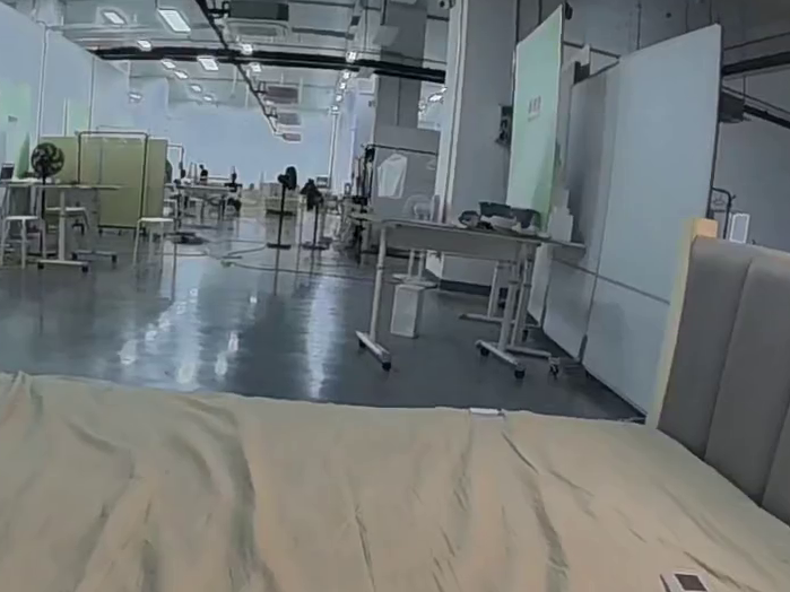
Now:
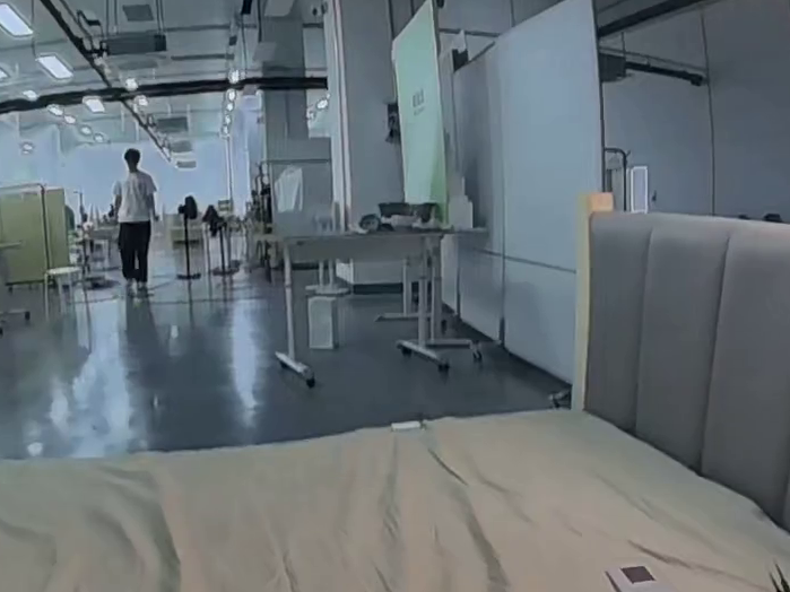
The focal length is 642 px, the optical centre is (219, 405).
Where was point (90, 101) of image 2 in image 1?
[205, 59]
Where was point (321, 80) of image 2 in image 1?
[438, 73]
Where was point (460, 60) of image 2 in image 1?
[581, 74]
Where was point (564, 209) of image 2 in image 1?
[665, 236]
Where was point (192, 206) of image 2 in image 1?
[292, 177]
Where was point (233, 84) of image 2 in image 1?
[349, 63]
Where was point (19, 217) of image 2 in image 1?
[120, 161]
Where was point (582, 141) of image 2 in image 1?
[691, 175]
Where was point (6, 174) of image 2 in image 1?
[111, 119]
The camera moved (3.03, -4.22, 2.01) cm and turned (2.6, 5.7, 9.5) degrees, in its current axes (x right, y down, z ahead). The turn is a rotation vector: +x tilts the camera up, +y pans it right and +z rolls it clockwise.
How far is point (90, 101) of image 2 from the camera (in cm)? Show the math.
Match in image 1: (205, 59)
Lens distortion: too large to triangulate
Estimated depth ≈ 677.4 cm
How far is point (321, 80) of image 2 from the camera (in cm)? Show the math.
Match in image 1: (438, 73)
Lens distortion: too large to triangulate
Estimated depth ≈ 675.7 cm
